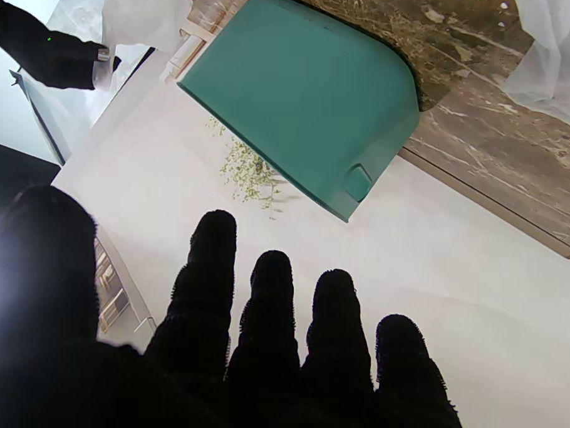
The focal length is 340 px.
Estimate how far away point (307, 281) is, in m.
0.66
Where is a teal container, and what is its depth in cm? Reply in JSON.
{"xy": [304, 85], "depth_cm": 31.7}
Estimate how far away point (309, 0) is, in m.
0.33
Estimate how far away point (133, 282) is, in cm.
92.1
